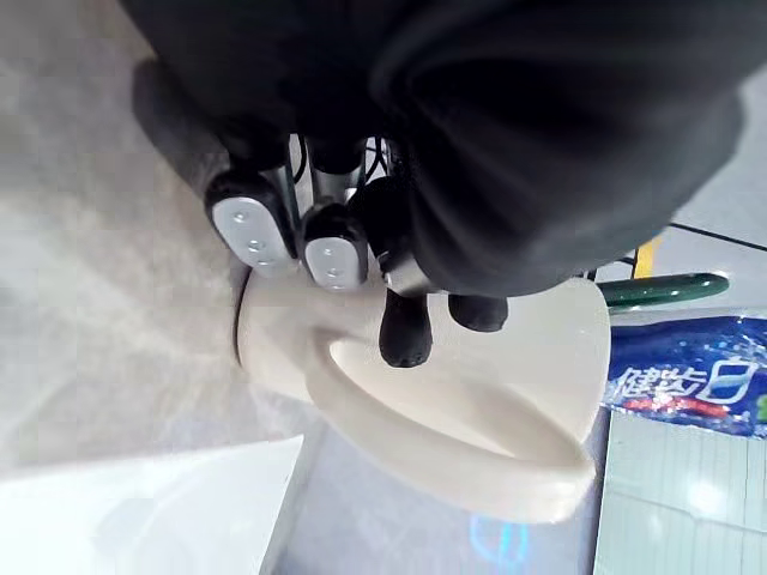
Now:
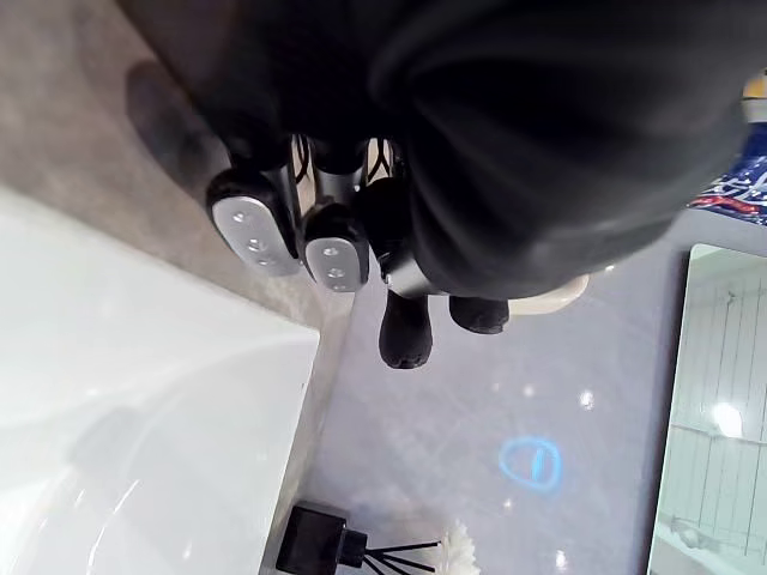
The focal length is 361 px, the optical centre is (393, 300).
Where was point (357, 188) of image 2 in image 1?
on the gripper
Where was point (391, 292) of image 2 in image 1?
on the gripper
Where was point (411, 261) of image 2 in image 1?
on the gripper
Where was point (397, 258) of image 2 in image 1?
on the gripper
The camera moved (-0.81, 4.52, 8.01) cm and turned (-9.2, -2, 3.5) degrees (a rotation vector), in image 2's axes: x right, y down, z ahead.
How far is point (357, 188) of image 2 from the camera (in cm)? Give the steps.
Match in image 1: it moves with the camera, so can't triangulate
Depth by eye ≈ 10.3 cm
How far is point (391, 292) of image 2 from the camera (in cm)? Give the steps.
Match in image 1: it moves with the camera, so can't triangulate
Depth by eye ≈ 11.8 cm
